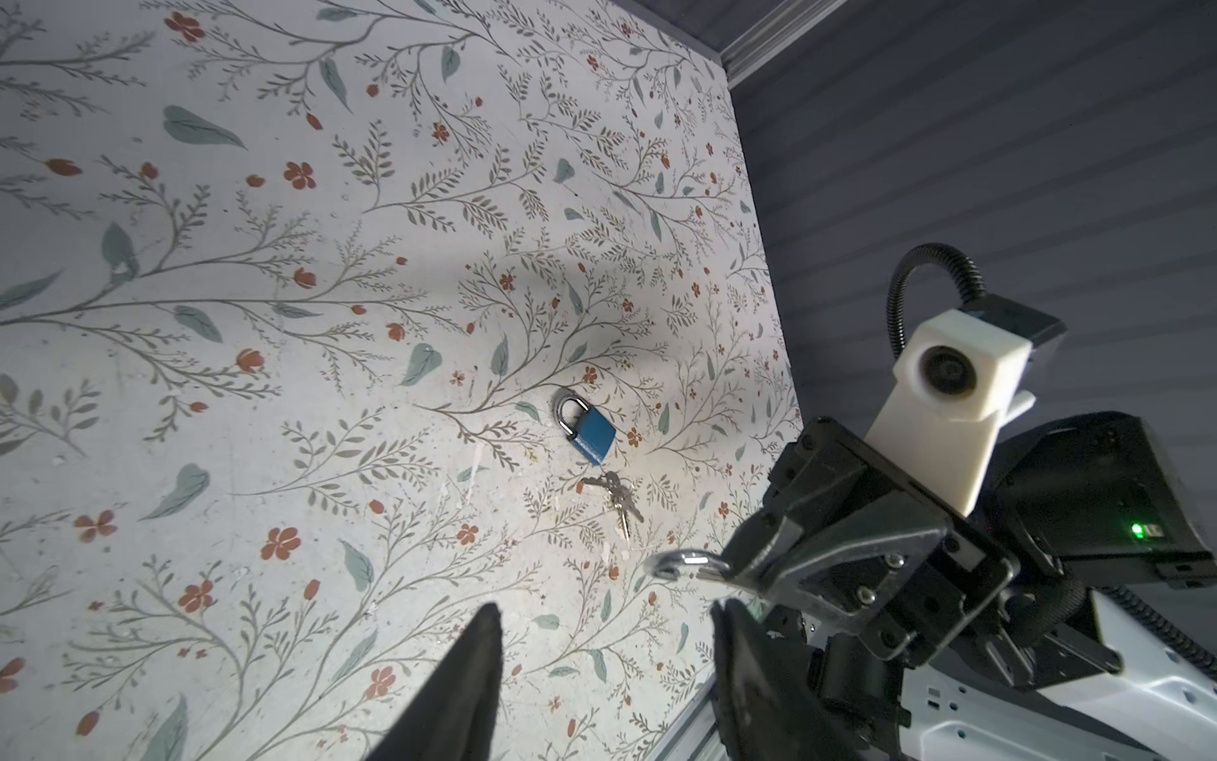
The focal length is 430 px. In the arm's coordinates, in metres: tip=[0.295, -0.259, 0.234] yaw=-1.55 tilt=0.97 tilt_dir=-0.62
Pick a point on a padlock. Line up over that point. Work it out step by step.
Padlock: at (593, 434)
Spot straight below the gripper: (358, 550)
Error right in the picture ~ 0.166 m
Error up in the picture ~ 0.077 m
Picture right, in the arm's axes = (cos(yaw), sin(yaw)) = (cos(-1.55), sin(-1.55)) = (0.021, -1.000)
Picture up, in the arm's axes = (-sin(yaw), cos(yaw)) = (1.000, 0.021)
Move = error right * picture right + error up * picture up = 0.166 * (0.021, -1.000) + 0.077 * (1.000, 0.021) = (0.080, -0.164) m
New position = tip + move = (0.295, -0.259) + (0.080, -0.164) = (0.375, -0.423) m
Length of the move = sqrt(0.080**2 + (-0.164)**2) = 0.182 m
Already lined up (within 0.02 m)? 0.182 >= 0.02, so no
